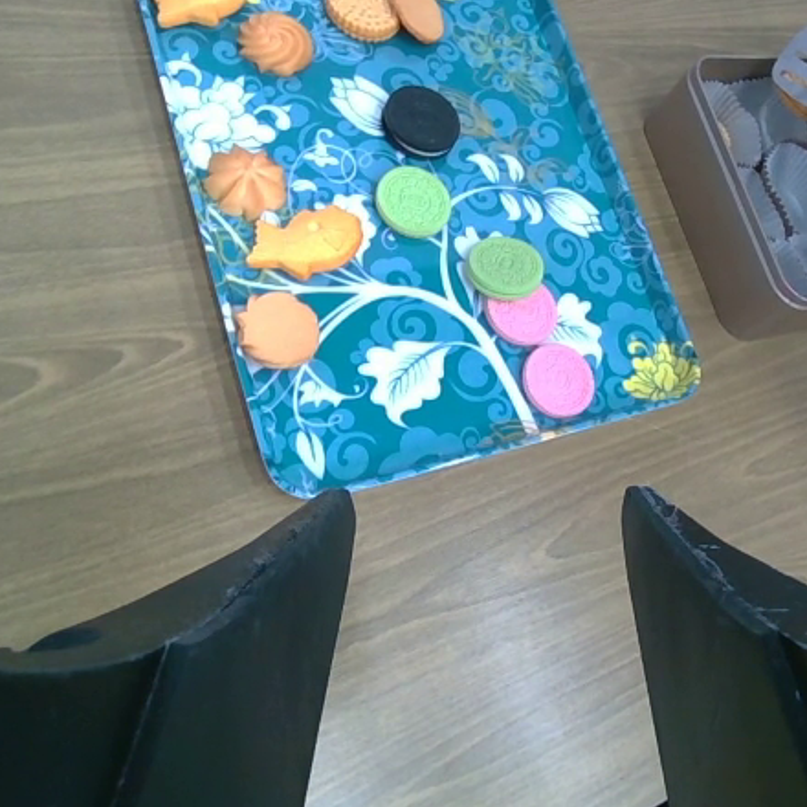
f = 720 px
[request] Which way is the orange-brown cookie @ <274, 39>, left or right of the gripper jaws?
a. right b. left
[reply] b. left
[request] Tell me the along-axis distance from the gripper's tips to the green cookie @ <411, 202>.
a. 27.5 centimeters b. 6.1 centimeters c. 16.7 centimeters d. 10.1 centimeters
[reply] a. 27.5 centimeters
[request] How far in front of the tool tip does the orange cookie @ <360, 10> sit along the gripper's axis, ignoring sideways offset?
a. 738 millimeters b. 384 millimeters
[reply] b. 384 millimeters
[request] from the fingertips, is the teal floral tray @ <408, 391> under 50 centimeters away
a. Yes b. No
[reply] a. Yes
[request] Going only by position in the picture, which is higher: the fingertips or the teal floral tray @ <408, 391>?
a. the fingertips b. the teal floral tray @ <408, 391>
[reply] b. the teal floral tray @ <408, 391>
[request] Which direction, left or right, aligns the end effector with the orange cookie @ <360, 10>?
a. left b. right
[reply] a. left
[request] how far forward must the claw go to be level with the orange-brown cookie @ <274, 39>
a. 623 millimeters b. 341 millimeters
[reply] b. 341 millimeters
